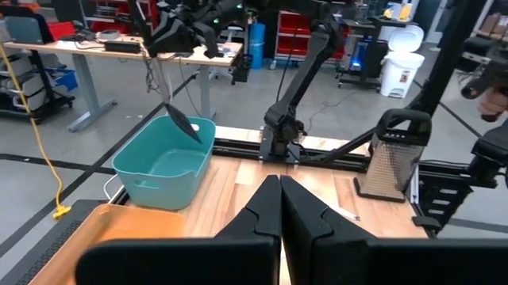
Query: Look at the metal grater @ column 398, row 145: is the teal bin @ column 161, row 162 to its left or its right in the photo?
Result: left
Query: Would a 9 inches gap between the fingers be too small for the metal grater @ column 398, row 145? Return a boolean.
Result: false
